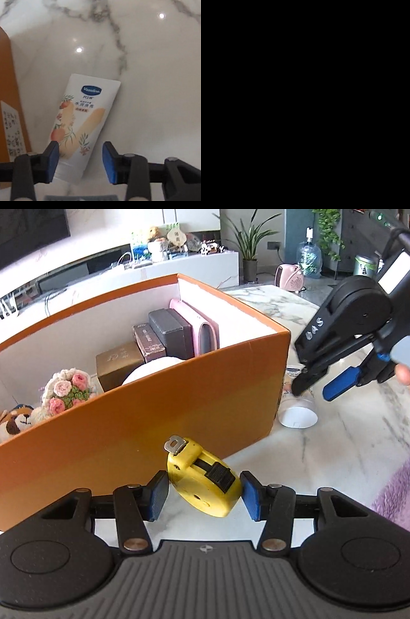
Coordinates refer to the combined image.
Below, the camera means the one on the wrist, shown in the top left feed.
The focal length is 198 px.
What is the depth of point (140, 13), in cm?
23.6
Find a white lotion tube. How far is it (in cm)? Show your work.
Pixel: (82, 116)
Edges: (55, 118), (98, 136)
Size in the image = sqrt((98 - 55)**2 + (136 - 118)**2) = 47 px
Real size ~ 4.5 cm
Distance = focal length * real size / size in the image = 198 * 4.5 / 47 = 19.0 cm
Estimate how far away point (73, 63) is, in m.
0.234
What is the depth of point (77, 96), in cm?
20.4
